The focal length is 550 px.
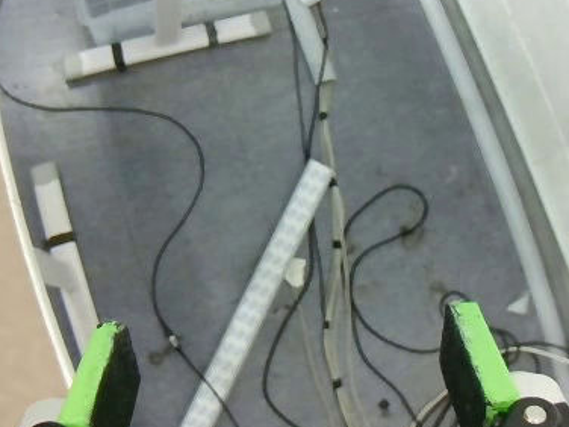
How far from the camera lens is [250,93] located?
125.2cm

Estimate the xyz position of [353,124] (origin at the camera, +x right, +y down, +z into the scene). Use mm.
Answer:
(163, -211, 1291)

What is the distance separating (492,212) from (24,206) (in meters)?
1.115

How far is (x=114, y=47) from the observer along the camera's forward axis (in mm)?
1175

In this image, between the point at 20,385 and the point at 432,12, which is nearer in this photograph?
the point at 20,385

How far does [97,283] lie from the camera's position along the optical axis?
1.123m

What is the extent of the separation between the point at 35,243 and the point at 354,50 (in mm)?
882

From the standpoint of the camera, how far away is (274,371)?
1161 mm

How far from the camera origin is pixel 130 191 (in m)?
1.167

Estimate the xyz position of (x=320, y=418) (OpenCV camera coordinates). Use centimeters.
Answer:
(7.5, 45.7, 116.4)

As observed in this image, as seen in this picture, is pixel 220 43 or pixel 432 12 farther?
pixel 432 12

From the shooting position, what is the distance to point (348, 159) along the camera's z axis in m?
1.274

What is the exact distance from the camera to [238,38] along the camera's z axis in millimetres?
1244

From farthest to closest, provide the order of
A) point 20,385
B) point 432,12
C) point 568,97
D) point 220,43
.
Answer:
point 432,12 → point 220,43 → point 568,97 → point 20,385

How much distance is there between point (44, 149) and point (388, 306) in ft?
2.810

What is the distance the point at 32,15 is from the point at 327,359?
1.073m

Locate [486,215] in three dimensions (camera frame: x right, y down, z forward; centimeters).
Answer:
(50.8, 0.9, 132.0)

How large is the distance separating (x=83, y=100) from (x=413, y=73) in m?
0.814

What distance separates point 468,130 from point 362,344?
0.606 meters

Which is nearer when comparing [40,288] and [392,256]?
[40,288]

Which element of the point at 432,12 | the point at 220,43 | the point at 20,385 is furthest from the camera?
the point at 432,12

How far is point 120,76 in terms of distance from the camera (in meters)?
1.202

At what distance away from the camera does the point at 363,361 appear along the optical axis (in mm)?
1203
